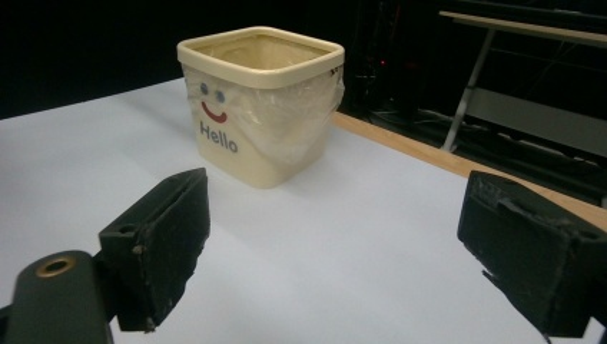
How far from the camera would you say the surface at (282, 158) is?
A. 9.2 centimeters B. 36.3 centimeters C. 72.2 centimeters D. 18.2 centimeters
B
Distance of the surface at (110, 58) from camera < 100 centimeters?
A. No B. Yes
B
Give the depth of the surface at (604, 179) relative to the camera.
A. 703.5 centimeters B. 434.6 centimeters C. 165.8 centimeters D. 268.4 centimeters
C
